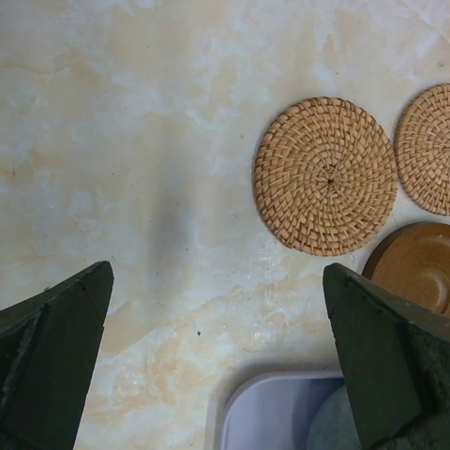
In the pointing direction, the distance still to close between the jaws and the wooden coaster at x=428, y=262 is 0.071 m.
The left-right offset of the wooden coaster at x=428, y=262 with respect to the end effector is 0.155 m right.
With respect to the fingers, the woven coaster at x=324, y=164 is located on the right.
